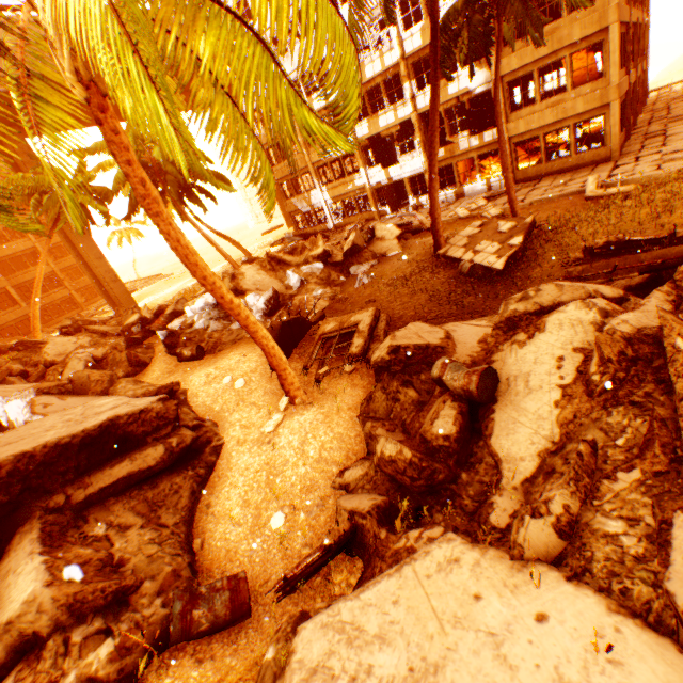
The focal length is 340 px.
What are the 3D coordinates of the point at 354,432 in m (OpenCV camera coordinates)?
(0.26, 1.77, 6.63)

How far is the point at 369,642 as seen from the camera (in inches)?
115

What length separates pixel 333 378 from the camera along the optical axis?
8.37 metres

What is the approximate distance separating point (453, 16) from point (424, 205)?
14.4 m

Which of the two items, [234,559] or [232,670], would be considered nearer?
[232,670]

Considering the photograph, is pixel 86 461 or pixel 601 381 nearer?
pixel 601 381

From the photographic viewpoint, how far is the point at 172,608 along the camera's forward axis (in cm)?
400

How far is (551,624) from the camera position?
8.38 ft

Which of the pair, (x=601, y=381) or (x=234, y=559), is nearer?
(x=601, y=381)

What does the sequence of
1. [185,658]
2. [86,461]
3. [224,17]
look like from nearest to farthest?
[224,17] → [185,658] → [86,461]

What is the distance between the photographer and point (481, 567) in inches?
125

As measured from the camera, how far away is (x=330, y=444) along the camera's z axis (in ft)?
21.2

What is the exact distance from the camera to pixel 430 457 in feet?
15.9

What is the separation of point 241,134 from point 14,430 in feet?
22.4

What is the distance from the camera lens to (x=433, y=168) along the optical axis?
40.3 feet

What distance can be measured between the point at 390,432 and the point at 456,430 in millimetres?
1519

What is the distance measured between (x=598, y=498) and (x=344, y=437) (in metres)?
4.15

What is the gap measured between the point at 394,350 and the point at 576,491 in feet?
11.5

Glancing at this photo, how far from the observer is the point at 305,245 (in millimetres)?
17219

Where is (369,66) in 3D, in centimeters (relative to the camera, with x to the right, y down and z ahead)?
(180, -1751, 2177)

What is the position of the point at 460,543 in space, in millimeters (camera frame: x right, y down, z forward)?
(1224, 2081, 3514)

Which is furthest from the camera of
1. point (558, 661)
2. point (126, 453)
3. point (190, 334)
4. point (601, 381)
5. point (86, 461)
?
point (190, 334)

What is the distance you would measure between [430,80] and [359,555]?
13.6 m
